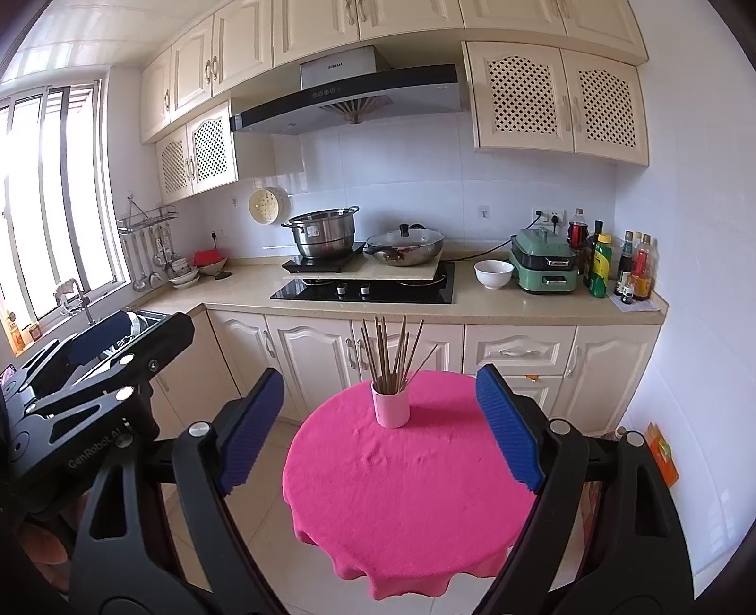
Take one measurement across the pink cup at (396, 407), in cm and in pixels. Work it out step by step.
Physical size ~ 8.0 cm
Endpoints: (374, 408), (410, 407)
Apparent size = sqrt((410 - 374)**2 + (408 - 407)**2) = 36 px
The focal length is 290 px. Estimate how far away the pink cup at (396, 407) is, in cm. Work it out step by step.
Distance from the camera = focal length * physical size / apparent size = 290 * 8.0 / 36 = 64.4 cm
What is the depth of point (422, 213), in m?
1.390
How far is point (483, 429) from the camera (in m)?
0.580
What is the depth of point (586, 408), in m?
0.937
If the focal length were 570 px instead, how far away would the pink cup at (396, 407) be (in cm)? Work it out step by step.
Distance from the camera = focal length * physical size / apparent size = 570 * 8.0 / 36 = 126.7 cm
